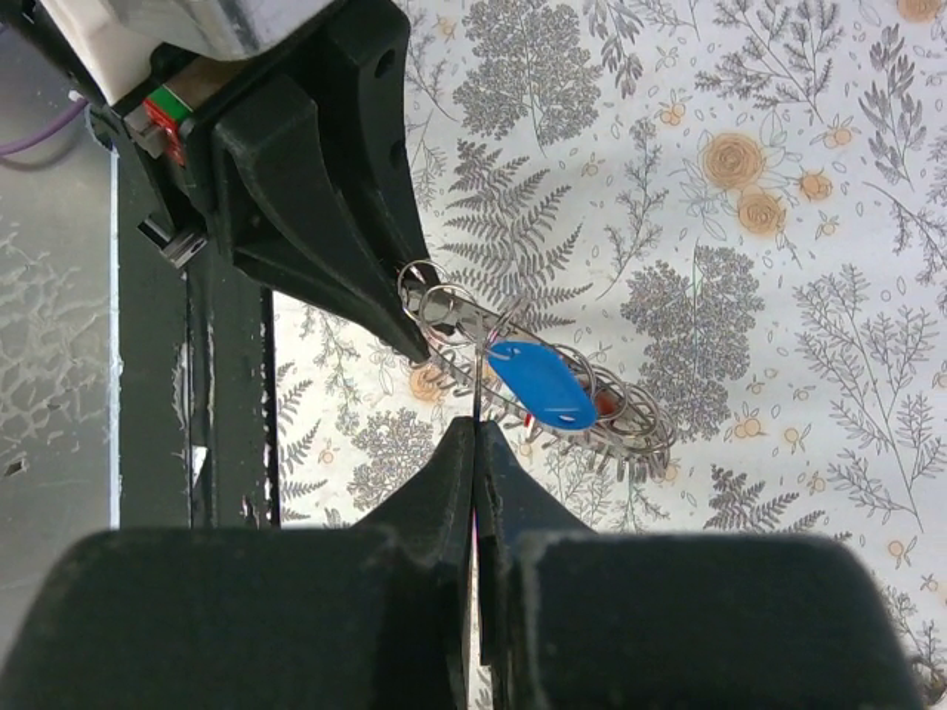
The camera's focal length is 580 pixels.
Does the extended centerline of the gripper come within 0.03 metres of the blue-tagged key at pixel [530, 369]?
yes

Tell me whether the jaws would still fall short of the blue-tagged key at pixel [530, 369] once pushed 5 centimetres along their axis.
no

